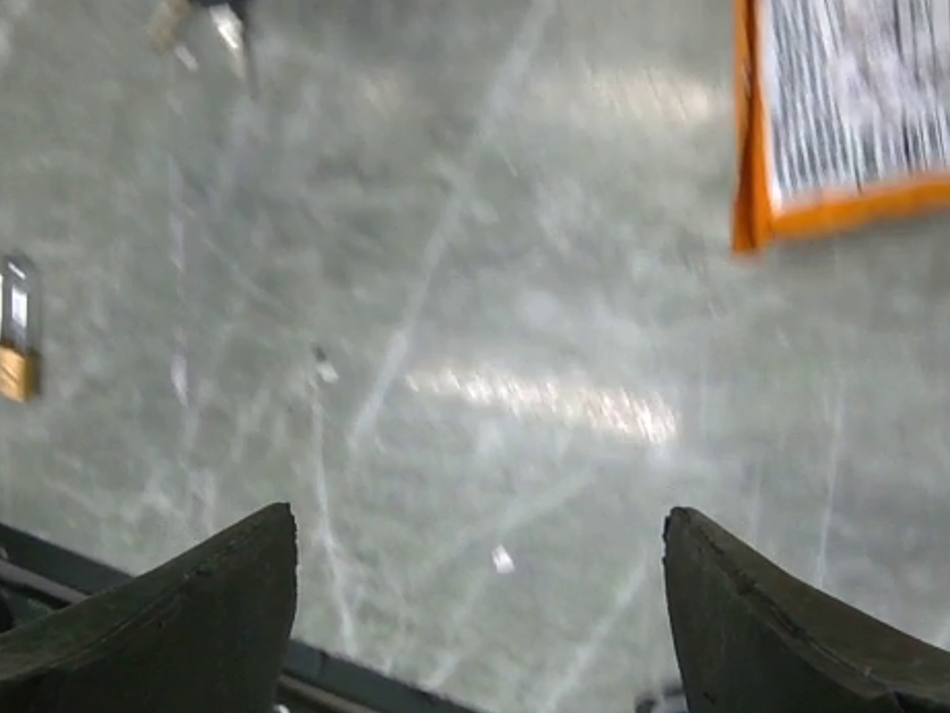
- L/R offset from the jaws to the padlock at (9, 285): left by 258 millimetres
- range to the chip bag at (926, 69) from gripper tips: 158 millimetres
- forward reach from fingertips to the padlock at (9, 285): 240 millimetres
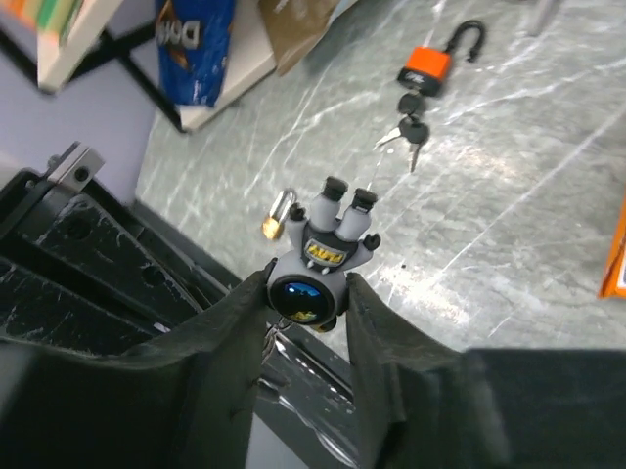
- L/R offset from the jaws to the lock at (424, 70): right by 113 millimetres
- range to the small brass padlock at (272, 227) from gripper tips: 399 millimetres
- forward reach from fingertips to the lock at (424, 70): 307 millimetres
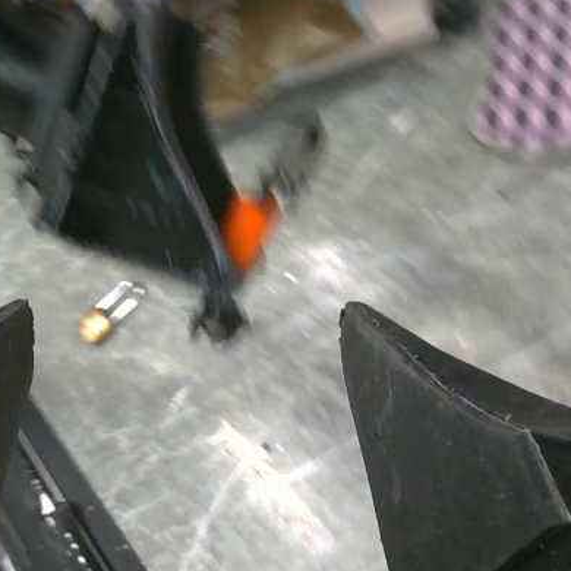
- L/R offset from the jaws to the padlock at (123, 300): left by 78 millimetres
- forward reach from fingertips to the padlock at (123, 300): 237 millimetres
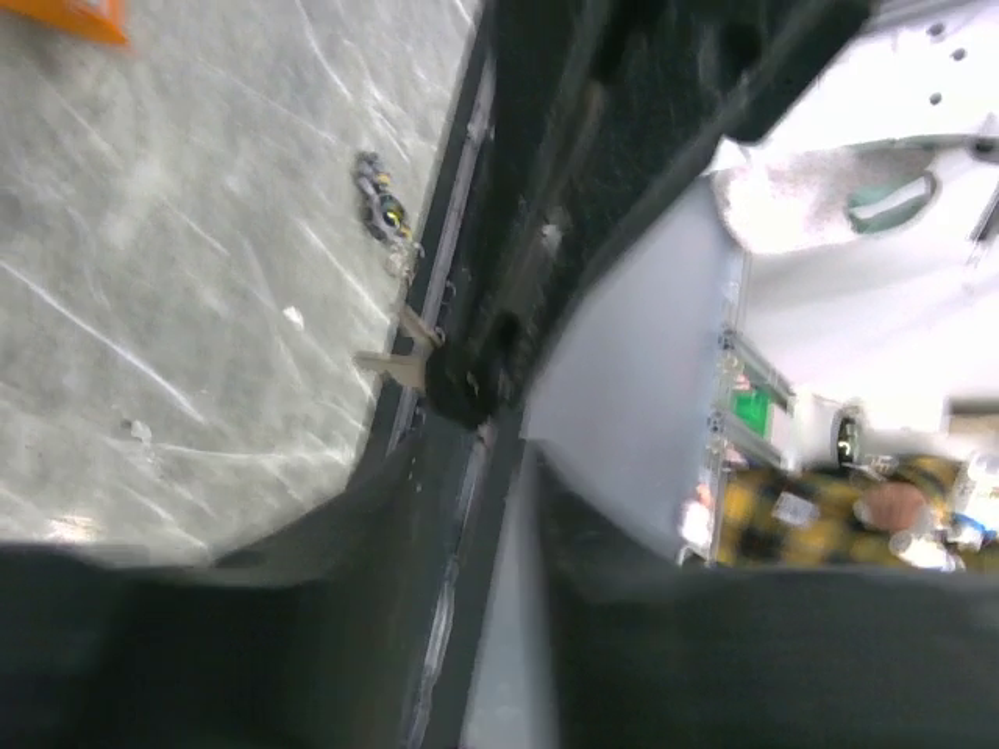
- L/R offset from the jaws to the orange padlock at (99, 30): left by 175 millimetres
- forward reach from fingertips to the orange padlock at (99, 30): 208 millimetres
